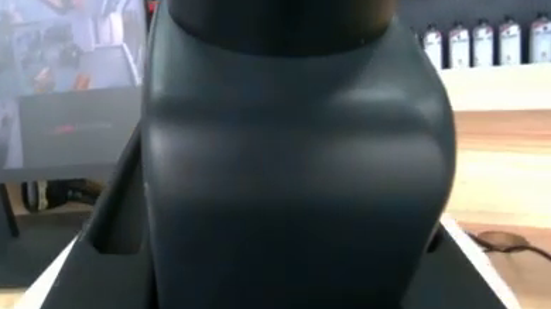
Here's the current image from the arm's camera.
Is it point x=24, y=0 or point x=534, y=93 that's closer to the camera?
=> point x=534, y=93
How far from the camera would you say point x=476, y=11 is?
=> 179.2 cm
Compare point x=512, y=246 with point x=318, y=165: which one is closer to the camera?
=> point x=318, y=165
